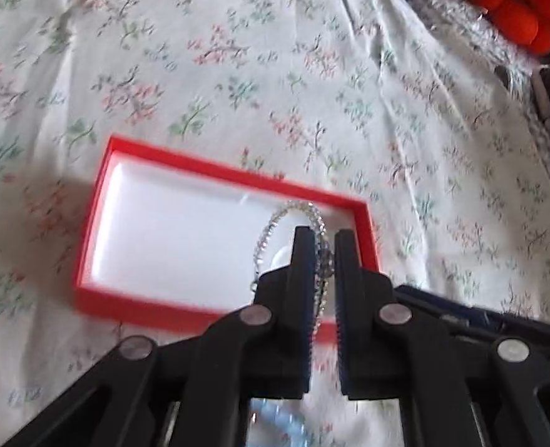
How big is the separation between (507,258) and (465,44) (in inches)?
15.57

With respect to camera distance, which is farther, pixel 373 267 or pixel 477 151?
pixel 477 151

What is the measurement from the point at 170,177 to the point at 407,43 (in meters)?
0.385

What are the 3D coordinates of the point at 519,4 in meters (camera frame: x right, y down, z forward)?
(0.574, -0.494, 0.659)

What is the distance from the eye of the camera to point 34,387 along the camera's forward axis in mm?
174

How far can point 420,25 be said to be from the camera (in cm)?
52.9

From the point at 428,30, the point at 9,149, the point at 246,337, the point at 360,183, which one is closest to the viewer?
the point at 246,337

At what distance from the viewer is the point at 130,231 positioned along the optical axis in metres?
0.207

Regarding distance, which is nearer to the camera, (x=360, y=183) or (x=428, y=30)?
(x=360, y=183)

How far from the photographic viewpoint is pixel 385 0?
477 mm

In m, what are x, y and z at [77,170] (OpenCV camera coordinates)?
(-0.136, -0.030, 0.238)

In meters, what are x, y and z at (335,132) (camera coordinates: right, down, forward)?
(0.057, -0.087, 0.359)

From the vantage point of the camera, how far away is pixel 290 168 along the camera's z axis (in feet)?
1.052

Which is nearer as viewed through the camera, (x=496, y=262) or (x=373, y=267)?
(x=373, y=267)

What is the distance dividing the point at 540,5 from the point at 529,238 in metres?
0.633

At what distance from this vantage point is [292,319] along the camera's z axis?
0.084m

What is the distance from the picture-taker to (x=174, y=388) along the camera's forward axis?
7.5 centimetres

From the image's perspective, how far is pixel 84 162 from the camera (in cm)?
24.3

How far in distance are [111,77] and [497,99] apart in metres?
0.523

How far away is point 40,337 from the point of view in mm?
187

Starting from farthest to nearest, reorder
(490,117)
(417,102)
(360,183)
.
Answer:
(490,117), (417,102), (360,183)

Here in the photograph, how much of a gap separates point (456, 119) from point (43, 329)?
1.653 feet

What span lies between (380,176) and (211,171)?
0.632 feet
